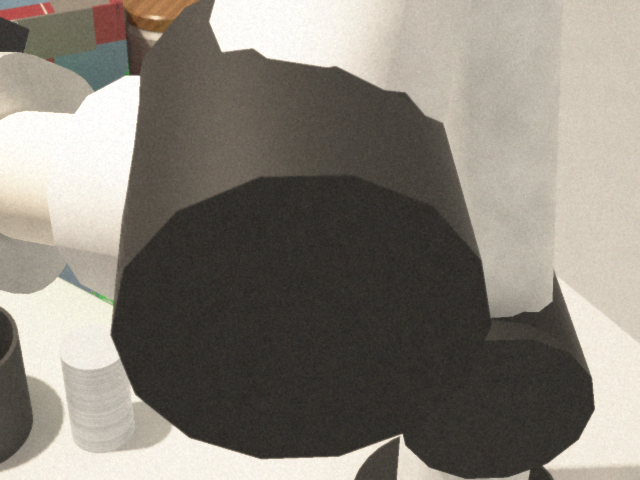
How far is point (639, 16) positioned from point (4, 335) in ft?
8.371

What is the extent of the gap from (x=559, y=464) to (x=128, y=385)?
0.949 ft

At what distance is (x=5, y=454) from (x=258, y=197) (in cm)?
56.5

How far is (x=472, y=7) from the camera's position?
19.67 inches

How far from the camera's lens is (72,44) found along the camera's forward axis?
3.163ft

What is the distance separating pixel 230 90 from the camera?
0.331 m

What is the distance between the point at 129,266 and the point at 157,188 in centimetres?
2.3

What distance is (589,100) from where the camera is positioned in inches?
108.25

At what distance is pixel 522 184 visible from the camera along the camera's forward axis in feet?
1.835

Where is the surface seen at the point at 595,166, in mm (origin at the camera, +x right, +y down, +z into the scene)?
(570, -152, 2538)

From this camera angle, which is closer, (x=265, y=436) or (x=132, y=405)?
(x=265, y=436)

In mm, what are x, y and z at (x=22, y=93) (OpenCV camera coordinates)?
(-110, -54, 455)

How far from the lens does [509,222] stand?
1.866 feet

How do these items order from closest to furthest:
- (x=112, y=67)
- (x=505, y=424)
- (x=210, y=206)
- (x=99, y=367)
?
1. (x=210, y=206)
2. (x=505, y=424)
3. (x=99, y=367)
4. (x=112, y=67)

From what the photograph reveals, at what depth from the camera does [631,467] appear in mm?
813

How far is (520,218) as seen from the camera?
0.570m

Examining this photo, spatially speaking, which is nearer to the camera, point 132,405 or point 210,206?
point 210,206

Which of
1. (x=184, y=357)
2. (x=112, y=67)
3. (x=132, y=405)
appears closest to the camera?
(x=184, y=357)

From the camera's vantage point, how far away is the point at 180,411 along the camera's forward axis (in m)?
0.339

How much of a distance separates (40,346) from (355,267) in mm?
627

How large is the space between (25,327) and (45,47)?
0.719 ft

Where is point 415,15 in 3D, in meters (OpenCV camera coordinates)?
(0.027, -0.064, 0.349)

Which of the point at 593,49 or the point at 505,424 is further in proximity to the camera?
the point at 593,49
